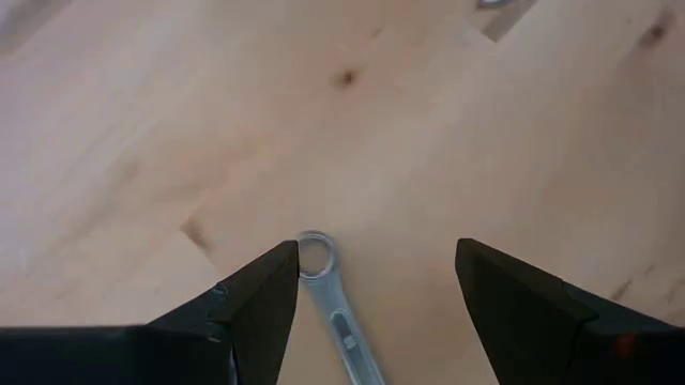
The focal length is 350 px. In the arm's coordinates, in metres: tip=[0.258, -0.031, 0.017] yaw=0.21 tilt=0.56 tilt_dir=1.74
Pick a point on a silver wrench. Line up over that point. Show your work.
Silver wrench: at (333, 305)
Where the gripper would land: (368, 258)
Gap right in the picture ~ -0.014 m
Gap up in the picture ~ -0.018 m
Picture right, in the arm's axes = (cos(yaw), sin(yaw)) = (cos(0.21), sin(0.21)) = (0.978, 0.208)
Picture up, in the arm's axes = (-sin(yaw), cos(yaw)) = (-0.208, 0.978)
Move = gap right * picture right + gap up * picture up = -0.014 * (0.978, 0.208) + (-0.018) * (-0.208, 0.978) = (-0.010, -0.021) m
New position = tip + move = (0.258, -0.031) + (-0.010, -0.021) = (0.248, -0.052) m
Distance to move = sqrt((-0.010)**2 + (-0.021)**2) = 0.023 m
Already lined up (within 0.02 m)? 0.023 >= 0.02, so no
